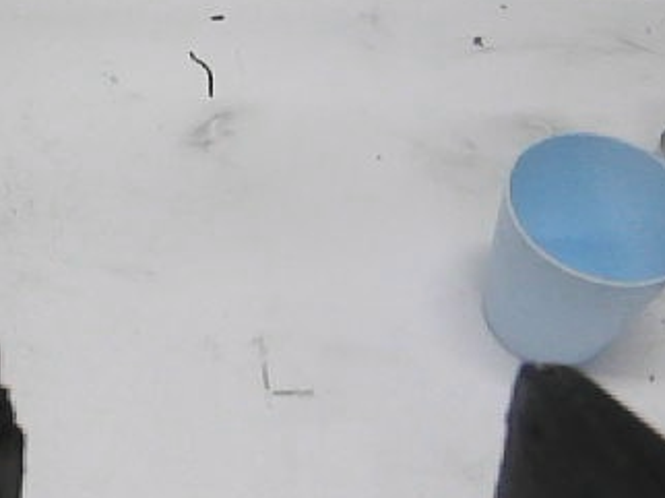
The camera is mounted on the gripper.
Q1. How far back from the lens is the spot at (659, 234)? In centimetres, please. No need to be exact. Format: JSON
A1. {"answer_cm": 42}

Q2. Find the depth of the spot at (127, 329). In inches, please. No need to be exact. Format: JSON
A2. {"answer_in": 17}

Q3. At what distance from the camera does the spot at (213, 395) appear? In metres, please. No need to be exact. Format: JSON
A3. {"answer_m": 0.42}

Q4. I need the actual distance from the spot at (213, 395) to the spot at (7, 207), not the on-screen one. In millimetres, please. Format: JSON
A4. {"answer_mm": 137}

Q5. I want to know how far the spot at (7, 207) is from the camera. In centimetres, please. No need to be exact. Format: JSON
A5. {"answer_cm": 47}

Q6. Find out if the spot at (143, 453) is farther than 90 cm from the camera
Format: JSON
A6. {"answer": false}

